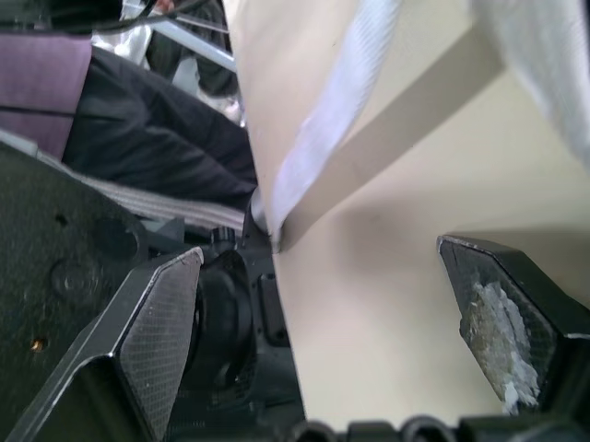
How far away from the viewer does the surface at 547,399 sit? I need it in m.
0.062 meters
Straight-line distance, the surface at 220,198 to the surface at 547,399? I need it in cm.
70.9 centimeters
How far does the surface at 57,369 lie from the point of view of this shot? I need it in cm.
5.9 centimeters
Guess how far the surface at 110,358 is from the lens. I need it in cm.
5.9 centimeters
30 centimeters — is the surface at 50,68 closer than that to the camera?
no
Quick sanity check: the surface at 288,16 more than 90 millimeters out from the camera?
yes
